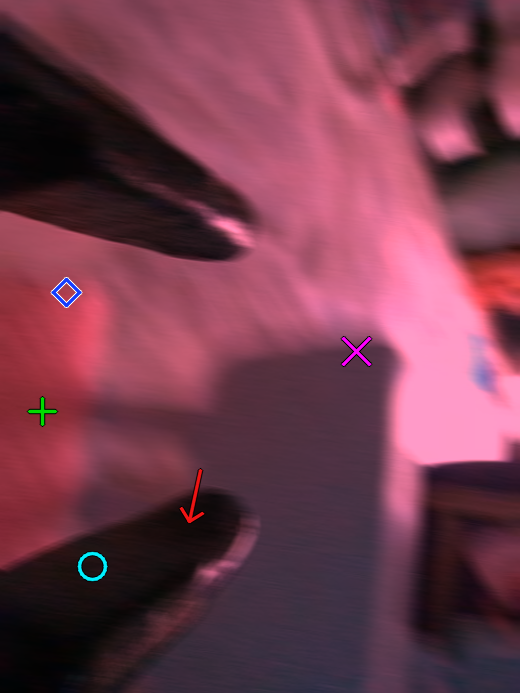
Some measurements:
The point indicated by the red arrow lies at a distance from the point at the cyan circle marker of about 1in.
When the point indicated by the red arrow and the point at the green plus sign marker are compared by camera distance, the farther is the point at the green plus sign marker.
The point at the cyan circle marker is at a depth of 3in.
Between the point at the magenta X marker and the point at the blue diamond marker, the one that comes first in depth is the point at the magenta X marker.
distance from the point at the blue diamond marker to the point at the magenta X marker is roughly 12in
